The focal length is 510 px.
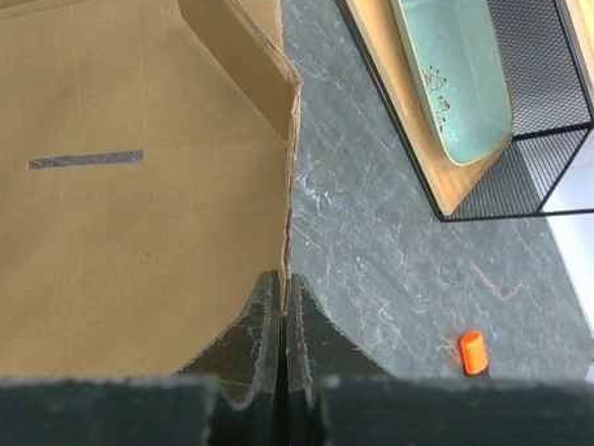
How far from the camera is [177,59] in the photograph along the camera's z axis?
0.610 ft

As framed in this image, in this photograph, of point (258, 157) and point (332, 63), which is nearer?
point (258, 157)

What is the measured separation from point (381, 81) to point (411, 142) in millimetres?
59

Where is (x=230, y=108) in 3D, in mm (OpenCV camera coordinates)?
(-24, -41, 179)

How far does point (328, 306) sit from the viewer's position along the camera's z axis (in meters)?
0.390

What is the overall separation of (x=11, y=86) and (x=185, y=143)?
9.2 centimetres

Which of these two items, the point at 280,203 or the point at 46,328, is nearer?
the point at 280,203

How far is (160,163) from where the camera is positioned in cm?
18.9

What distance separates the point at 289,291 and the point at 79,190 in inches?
4.65

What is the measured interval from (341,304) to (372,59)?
20.5cm

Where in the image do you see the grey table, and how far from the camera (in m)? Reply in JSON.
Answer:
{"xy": [372, 238], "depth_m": 0.424}

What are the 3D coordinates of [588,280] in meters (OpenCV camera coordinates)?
(0.387, 0.076, 0.676)

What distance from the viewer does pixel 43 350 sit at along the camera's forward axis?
0.664 ft

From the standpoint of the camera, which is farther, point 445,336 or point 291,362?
point 445,336

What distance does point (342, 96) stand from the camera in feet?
1.342

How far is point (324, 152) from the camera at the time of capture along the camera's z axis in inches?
15.49

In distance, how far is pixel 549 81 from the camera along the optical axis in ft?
1.662

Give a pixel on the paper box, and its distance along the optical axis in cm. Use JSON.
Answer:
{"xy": [74, 226], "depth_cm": 20.3}

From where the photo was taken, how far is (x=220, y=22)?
6.69 inches
